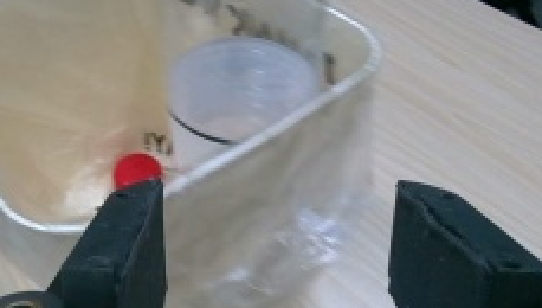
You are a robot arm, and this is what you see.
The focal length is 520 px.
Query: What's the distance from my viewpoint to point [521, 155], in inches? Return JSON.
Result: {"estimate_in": 15.0}
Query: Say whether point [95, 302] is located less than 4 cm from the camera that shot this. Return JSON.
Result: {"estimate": false}
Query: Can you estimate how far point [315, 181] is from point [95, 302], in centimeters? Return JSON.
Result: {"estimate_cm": 14.6}
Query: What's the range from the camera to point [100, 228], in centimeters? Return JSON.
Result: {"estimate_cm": 8.0}
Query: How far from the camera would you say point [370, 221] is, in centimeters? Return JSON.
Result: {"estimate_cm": 33.0}
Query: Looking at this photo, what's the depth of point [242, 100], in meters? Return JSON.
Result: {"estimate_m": 0.180}
